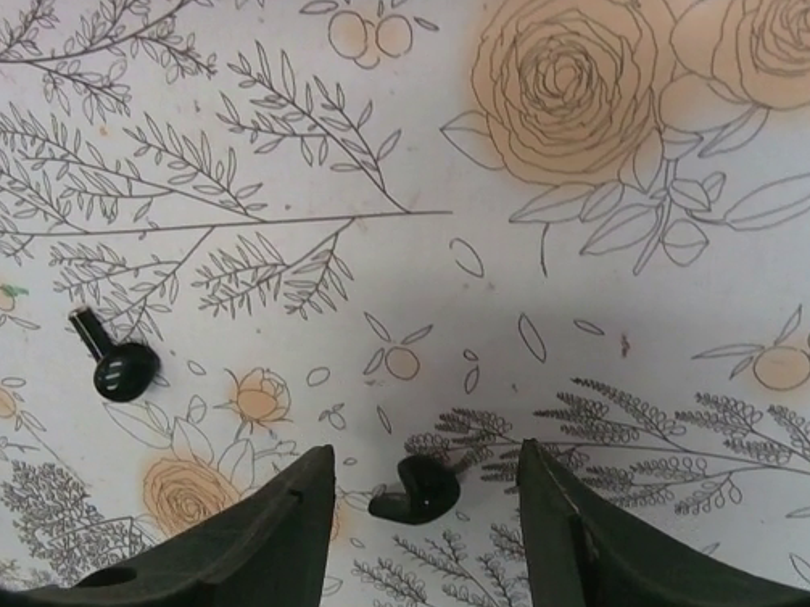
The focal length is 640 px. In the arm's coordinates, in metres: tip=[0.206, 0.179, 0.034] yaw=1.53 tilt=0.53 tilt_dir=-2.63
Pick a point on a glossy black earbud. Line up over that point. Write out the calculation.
Glossy black earbud: pixel (429, 493)
Where the gripper would land: (452, 418)
Offset right in the picture: about -0.005 m
Offset up in the picture: about -0.020 m
Picture right, in the arm's axes = (cos(yaw), sin(yaw)) = (cos(1.53), sin(1.53)) = (0.041, 0.999)
Picture up, in the arm's axes = (-sin(yaw), cos(yaw)) = (-0.999, 0.041)
Move = offset right * picture right + offset up * picture up = -0.005 * (0.041, 0.999) + (-0.020) * (-0.999, 0.041) = (0.020, -0.006) m
Target = tip + move = (0.206, 0.179) + (0.020, -0.006) = (0.226, 0.173) m
Length of the move = sqrt(0.020^2 + (-0.006)^2) = 0.021 m
Already lined up (within 0.02 m)? 0.021 >= 0.02, so no
